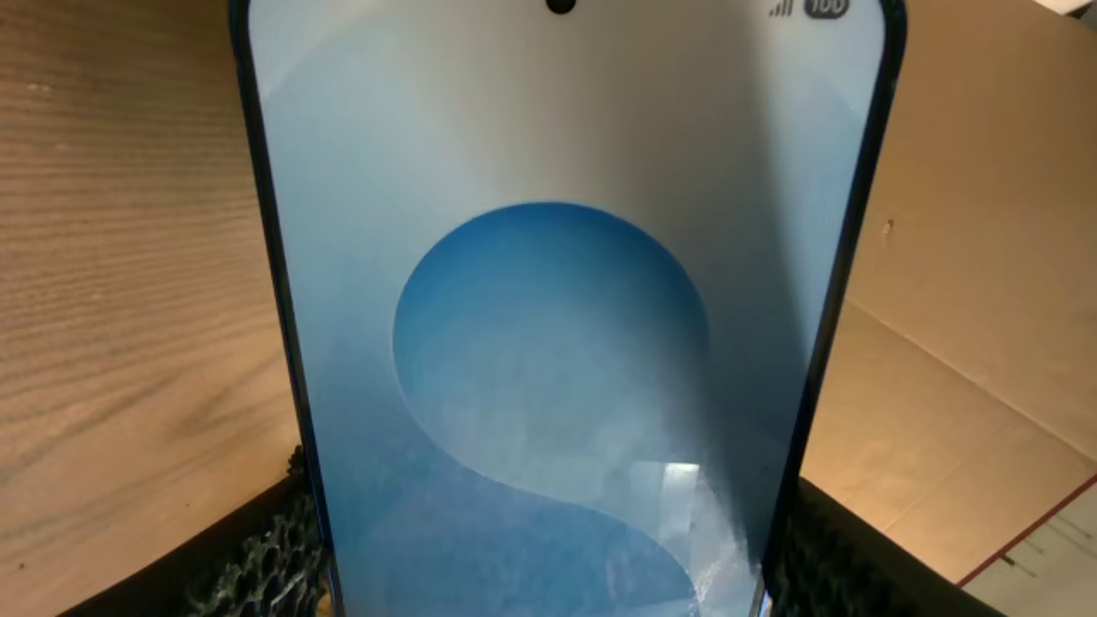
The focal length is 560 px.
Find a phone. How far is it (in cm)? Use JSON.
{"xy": [566, 172], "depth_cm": 6.9}
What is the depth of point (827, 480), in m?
0.870
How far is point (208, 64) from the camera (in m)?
0.165
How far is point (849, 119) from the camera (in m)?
0.065
